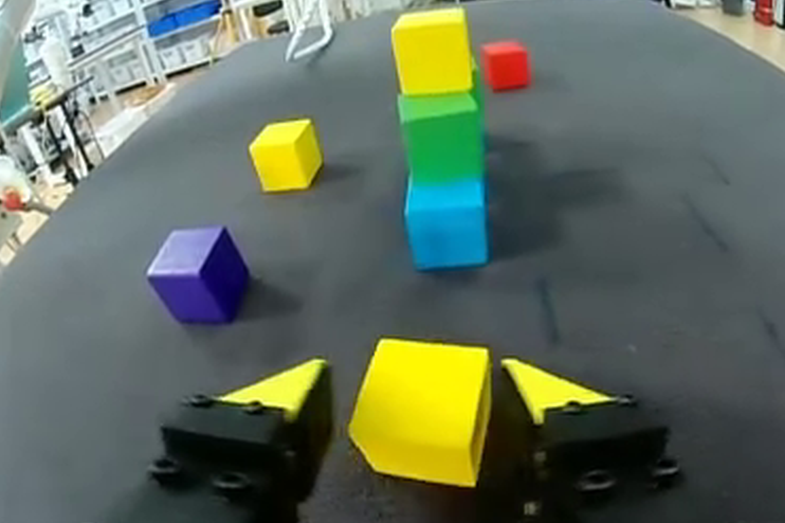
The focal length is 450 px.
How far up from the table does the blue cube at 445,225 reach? Its top is 2.9 centimeters up.
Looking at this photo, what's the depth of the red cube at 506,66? I'd say 32.3 centimeters.
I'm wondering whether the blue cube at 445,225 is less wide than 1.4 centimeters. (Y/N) N
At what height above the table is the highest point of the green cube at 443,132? It reaches 5.9 centimeters.
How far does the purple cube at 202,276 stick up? It's 3.0 centimeters tall.
